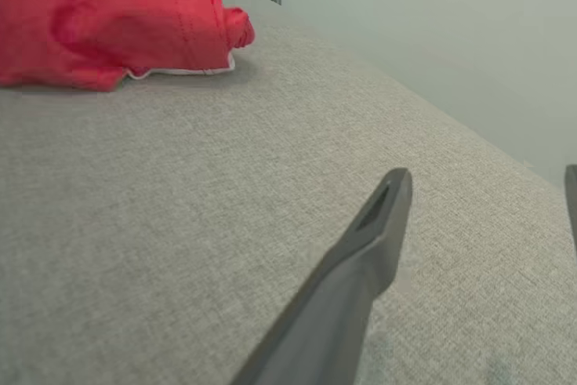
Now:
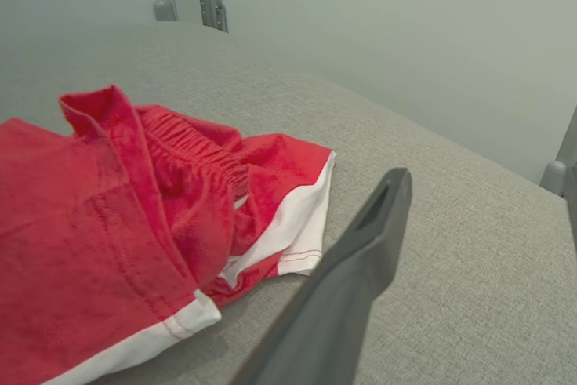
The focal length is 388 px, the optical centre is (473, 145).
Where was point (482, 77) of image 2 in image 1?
[553, 77]
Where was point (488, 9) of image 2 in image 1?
out of view
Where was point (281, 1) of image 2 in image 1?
out of view
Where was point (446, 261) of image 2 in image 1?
out of view
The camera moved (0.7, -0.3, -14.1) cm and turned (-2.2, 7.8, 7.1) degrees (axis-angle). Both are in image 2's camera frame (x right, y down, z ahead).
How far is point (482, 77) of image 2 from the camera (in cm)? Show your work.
In image 1: (553, 77)
Lens distortion: small
With the camera's turn undone = (553, 77) rotated by (2.2, -7.8, -7.1) degrees = (490, 57)
Parallax in y = 57 - 77 = -20 px
Pixels from centre = 57 - 145 = -88 px
Depth = (focal length * move down - pixels from centre * move ahead) / parallax = (388 * (-0.3) - (-88) * (-14.1)) / (-20) = (-116.4 - 1240.8) / (-20) = -1357.2 / (-20) = 67.9 cm
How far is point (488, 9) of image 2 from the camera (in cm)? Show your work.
In image 1: out of view, so can't triangulate
Depth by eye ≈ 63.7 cm
